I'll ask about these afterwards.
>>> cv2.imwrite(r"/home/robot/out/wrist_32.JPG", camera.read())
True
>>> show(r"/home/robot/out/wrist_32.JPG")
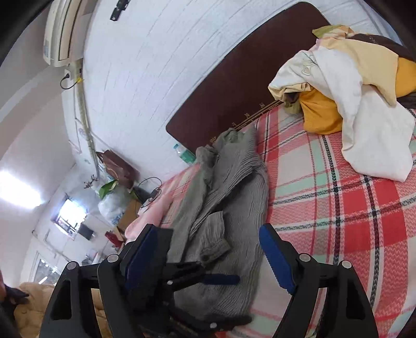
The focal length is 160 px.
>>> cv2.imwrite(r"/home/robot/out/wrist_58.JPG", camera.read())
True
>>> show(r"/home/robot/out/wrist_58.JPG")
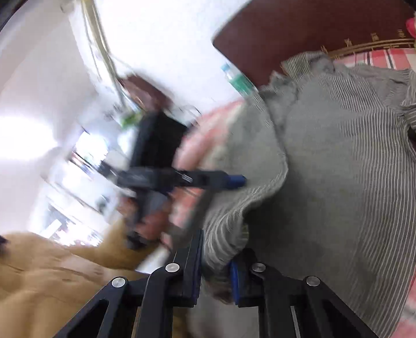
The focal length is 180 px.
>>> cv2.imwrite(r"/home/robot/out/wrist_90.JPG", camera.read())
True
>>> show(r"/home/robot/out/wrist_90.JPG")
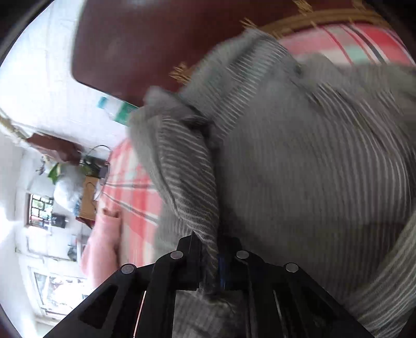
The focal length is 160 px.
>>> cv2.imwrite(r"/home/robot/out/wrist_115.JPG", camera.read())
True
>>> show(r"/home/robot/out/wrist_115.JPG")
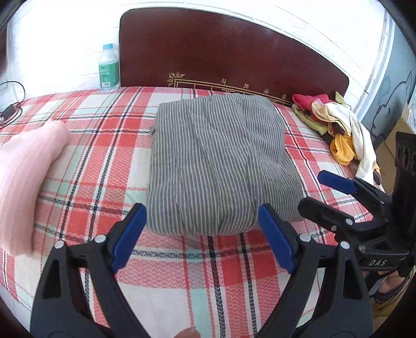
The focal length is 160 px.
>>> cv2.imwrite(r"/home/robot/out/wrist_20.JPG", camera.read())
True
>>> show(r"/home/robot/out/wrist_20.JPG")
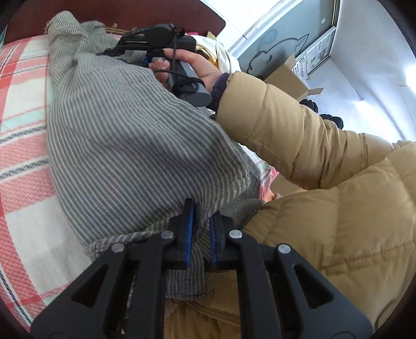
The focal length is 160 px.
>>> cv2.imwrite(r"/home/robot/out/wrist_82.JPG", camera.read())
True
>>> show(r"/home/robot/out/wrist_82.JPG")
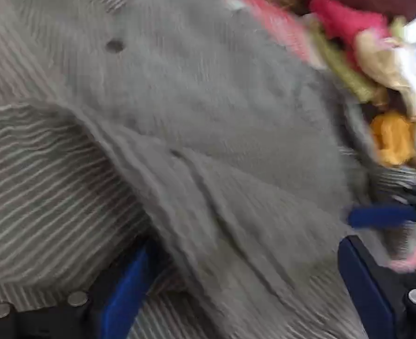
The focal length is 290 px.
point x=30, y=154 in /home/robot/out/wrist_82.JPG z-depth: 3.6 in
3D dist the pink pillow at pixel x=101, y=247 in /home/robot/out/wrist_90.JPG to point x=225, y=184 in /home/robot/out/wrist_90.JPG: 13.2 in
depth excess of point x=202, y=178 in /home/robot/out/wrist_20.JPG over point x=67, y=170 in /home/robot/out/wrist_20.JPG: 1.5 in
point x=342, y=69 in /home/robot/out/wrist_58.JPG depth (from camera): 9.2 in
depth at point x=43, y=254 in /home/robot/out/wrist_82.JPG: 3.3 in
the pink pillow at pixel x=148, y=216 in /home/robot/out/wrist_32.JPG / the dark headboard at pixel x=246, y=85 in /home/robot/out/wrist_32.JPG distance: 26.0 in
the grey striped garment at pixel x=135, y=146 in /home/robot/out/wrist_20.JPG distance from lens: 3.8 in
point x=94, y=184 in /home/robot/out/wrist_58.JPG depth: 90.5 in
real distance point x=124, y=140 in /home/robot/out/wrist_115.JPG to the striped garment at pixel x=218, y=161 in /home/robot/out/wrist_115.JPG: 6.4 in
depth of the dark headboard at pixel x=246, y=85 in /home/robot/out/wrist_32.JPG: 18.2 in
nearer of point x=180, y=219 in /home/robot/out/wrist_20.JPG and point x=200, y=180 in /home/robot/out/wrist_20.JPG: point x=180, y=219 in /home/robot/out/wrist_20.JPG
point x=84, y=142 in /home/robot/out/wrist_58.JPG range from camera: 87.1 in
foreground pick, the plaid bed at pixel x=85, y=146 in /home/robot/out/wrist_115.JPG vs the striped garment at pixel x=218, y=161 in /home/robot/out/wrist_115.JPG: the striped garment
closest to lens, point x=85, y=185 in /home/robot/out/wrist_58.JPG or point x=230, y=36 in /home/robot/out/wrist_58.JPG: point x=230, y=36 in /home/robot/out/wrist_58.JPG
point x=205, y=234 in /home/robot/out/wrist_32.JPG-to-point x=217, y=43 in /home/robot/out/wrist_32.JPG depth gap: 2.4 in
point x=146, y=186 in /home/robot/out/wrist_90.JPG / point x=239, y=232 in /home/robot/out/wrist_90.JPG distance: 8.4 in
